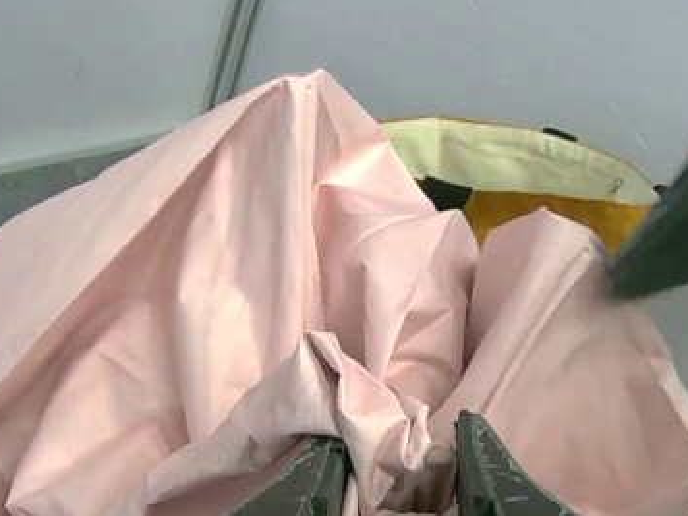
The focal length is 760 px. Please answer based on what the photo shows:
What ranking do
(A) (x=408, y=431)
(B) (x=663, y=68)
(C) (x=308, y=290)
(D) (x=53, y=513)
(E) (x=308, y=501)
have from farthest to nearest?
(B) (x=663, y=68) → (C) (x=308, y=290) → (D) (x=53, y=513) → (A) (x=408, y=431) → (E) (x=308, y=501)

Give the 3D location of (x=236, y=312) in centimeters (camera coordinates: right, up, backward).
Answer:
(-3.1, -1.6, -22.1)

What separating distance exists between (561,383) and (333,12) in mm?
782

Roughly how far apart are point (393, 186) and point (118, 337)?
9.6 centimetres

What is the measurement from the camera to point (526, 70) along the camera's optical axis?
2.637ft

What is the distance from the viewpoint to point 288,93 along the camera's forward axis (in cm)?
23.6

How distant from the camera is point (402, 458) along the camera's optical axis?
143 millimetres

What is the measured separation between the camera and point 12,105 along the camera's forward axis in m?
0.788

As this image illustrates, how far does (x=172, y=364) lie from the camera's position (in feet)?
0.726

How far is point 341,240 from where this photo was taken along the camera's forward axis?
231 millimetres

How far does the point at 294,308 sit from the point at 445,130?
0.515 meters

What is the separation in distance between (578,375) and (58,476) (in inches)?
5.64

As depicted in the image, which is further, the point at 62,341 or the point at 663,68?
the point at 663,68

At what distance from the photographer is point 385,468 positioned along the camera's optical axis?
0.142m

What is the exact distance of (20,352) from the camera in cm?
21.8

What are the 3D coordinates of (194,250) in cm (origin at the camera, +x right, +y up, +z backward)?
(-4.3, 0.2, -22.8)

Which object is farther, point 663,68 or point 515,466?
point 663,68

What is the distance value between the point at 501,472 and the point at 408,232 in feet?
0.403

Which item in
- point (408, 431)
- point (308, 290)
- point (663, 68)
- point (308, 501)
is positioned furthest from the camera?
point (663, 68)

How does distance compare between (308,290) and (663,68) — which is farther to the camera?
(663,68)

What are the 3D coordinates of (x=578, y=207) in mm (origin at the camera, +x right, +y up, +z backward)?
(155, 33, -494)

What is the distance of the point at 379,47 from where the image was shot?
893 mm

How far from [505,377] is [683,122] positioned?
0.628m
